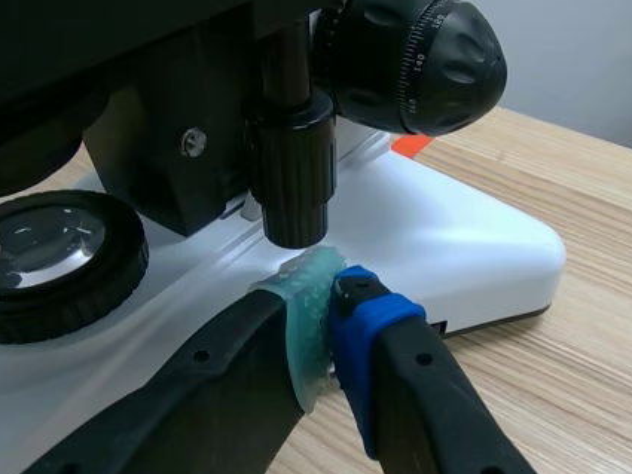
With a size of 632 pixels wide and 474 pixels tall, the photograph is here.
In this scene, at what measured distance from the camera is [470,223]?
0.841 ft

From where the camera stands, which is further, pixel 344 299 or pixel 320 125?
pixel 320 125

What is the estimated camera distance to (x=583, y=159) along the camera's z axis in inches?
14.81

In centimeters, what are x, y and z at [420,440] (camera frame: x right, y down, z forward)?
(1.4, 2.7, 7.5)

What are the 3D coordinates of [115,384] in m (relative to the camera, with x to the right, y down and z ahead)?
(-0.062, 0.046, 0.187)

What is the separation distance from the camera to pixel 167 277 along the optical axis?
205mm

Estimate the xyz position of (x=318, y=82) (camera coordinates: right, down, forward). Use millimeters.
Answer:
(2, -53, 205)

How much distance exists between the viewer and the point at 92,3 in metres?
0.108

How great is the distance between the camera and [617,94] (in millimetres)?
1155

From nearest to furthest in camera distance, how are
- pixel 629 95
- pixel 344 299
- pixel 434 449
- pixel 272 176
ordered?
pixel 434 449
pixel 344 299
pixel 272 176
pixel 629 95

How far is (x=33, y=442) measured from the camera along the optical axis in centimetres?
17.6

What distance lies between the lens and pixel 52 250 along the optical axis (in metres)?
0.198

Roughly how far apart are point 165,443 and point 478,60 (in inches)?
6.21

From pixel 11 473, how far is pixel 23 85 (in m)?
0.122

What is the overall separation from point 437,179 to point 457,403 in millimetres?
212

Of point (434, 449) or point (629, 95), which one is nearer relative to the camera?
point (434, 449)

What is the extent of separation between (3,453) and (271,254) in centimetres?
10.4

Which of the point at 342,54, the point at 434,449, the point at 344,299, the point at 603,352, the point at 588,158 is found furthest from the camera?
the point at 588,158

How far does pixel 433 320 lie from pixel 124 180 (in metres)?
0.134

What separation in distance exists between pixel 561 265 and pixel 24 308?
0.699ft

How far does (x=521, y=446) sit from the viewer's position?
223 mm

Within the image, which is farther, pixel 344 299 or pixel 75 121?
pixel 75 121

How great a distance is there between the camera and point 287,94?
0.533 ft
